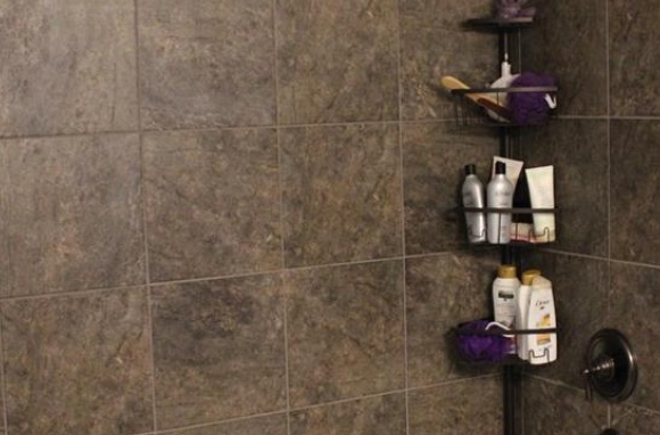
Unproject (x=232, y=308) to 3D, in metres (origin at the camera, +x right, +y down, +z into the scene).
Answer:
(-0.22, 0.21, 2.65)

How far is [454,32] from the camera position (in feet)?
9.49

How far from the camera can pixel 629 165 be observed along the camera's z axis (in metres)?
2.57

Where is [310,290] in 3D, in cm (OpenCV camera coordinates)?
(-5, 18, 274)

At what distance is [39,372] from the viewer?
8.06 feet

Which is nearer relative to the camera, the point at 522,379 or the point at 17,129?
the point at 17,129

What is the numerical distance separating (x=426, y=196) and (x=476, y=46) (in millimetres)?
413

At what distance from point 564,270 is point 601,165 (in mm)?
295

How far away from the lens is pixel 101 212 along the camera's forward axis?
2497 millimetres

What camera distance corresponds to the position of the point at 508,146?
2.96 metres

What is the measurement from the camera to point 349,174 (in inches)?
109

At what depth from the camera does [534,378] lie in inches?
115

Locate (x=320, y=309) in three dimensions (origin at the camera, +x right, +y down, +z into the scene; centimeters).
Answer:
(-2, 22, 276)

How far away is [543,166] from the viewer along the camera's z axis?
282 centimetres

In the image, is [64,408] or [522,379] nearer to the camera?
[64,408]

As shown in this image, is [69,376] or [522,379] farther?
[522,379]

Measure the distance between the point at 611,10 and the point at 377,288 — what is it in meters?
0.87

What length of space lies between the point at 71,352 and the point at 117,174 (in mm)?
398

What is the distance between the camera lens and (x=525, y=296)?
2802 mm

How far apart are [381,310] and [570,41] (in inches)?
31.6

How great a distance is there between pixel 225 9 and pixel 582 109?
0.87 m
